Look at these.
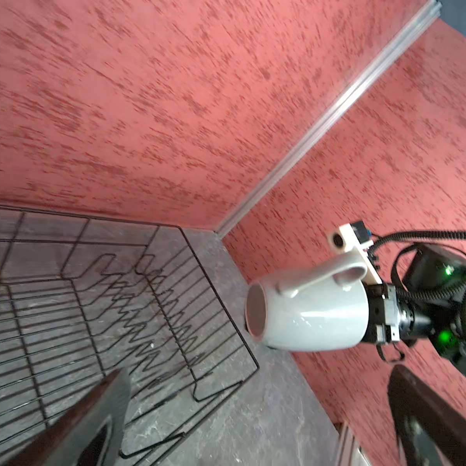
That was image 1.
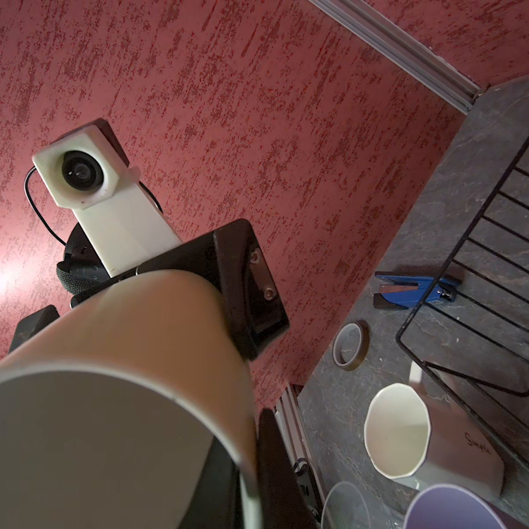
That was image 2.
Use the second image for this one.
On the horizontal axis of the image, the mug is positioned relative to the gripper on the right.
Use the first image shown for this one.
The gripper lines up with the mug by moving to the right.
